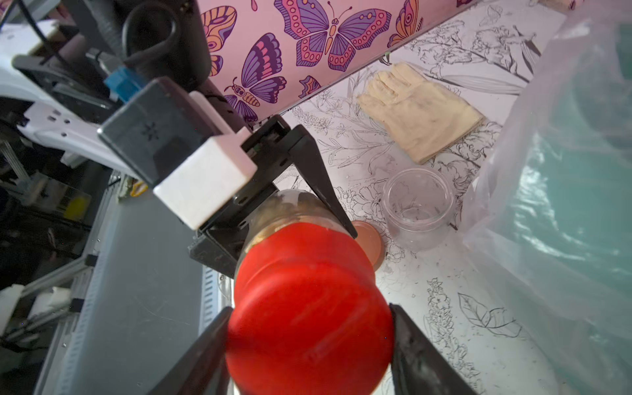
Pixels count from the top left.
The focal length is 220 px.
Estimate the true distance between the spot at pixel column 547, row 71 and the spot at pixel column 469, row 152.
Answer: About 31.9 centimeters.
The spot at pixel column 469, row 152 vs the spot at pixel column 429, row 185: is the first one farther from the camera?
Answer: Yes.
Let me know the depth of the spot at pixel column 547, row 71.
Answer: About 9.8 centimeters.
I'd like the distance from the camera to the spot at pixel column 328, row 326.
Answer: About 7.7 centimeters.
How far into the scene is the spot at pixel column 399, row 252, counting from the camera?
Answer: About 34.6 centimeters.
